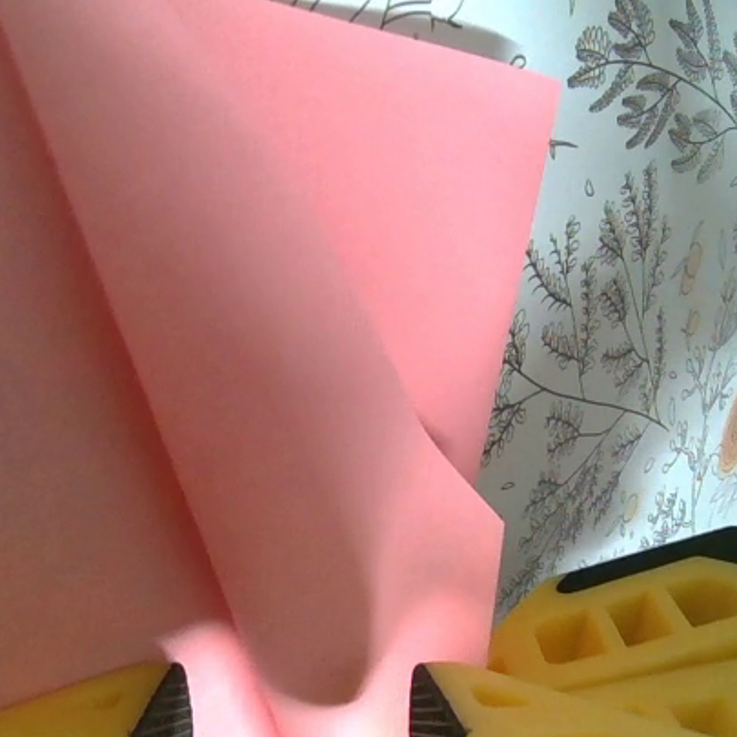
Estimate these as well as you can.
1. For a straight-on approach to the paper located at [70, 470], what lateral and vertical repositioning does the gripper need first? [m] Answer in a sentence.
0.025 metres to the left and 0.035 metres up should do it.
